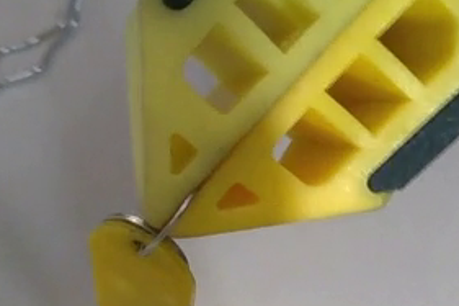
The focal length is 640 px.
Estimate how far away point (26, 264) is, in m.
0.343
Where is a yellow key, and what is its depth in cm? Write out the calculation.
Location: (141, 270)
Opposite edges: (98, 299), (195, 285)
Size in pixels = √((195 - 98)² + (299 - 285)²) = 98 px
True size ≈ 1.9 cm
Distance = focal length · true size / size in pixels = 640 · 1.9 / 98 = 12.4 cm
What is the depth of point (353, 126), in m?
0.099
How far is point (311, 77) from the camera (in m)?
0.095
